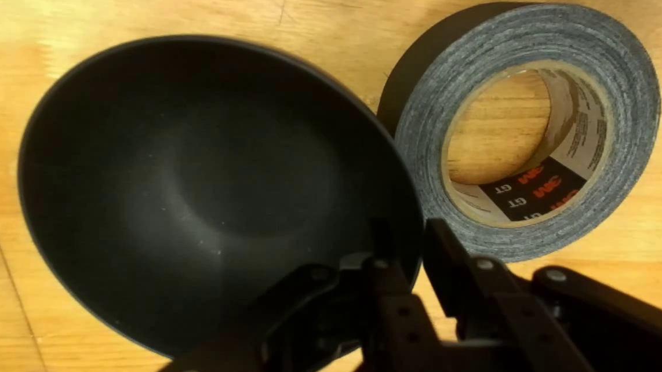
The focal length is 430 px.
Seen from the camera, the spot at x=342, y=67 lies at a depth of 0.228 m.
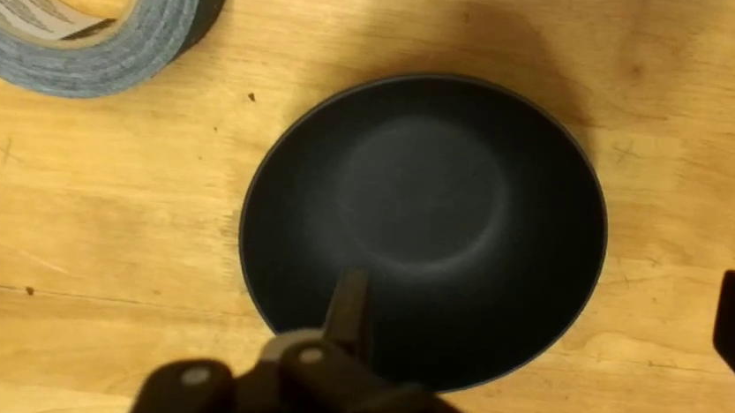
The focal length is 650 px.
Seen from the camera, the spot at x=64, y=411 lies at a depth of 0.466 m.
